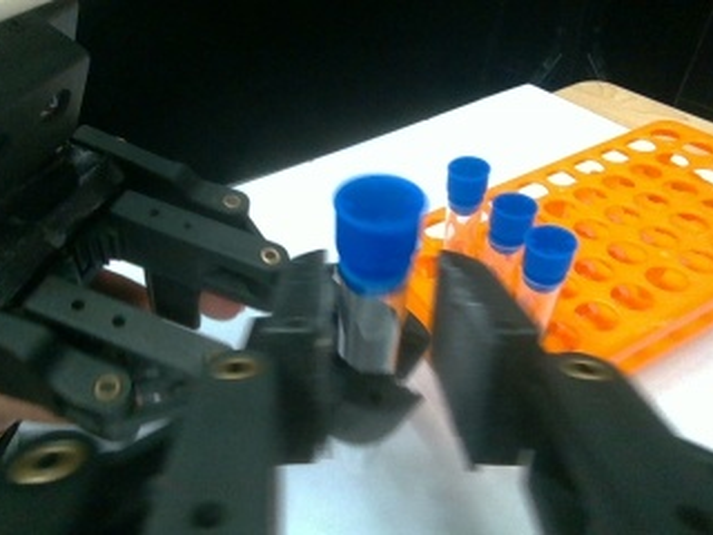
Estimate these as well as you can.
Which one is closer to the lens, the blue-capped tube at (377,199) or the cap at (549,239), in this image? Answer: Looks like the blue-capped tube.
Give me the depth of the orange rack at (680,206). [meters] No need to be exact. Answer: Its depth is about 0.26 meters.
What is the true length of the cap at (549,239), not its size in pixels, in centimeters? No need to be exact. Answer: I'd put the cap at (549,239) at 2 centimeters.
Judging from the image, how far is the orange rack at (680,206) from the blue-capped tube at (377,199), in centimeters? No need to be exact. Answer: It's about 27 centimeters.
